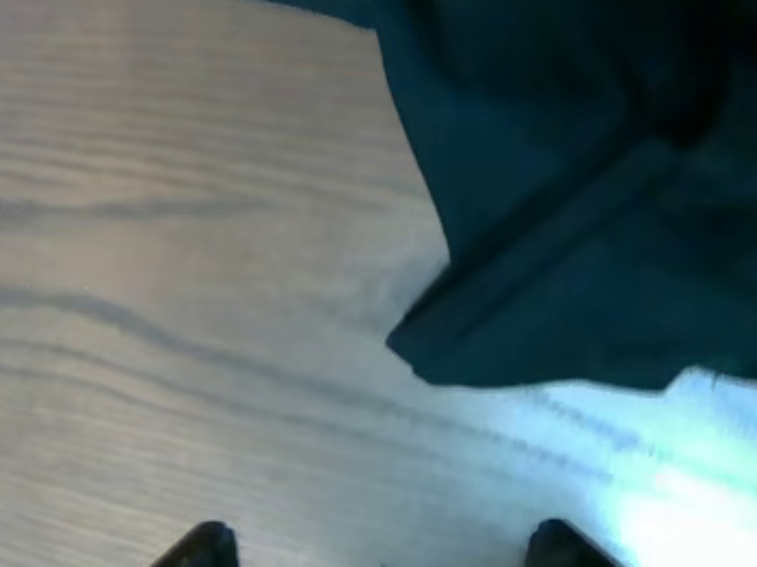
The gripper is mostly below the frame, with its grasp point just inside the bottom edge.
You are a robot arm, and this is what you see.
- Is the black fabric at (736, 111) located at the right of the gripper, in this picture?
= Yes
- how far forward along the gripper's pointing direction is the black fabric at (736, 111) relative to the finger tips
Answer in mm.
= 138
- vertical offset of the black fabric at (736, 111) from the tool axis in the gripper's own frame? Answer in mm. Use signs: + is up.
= 35
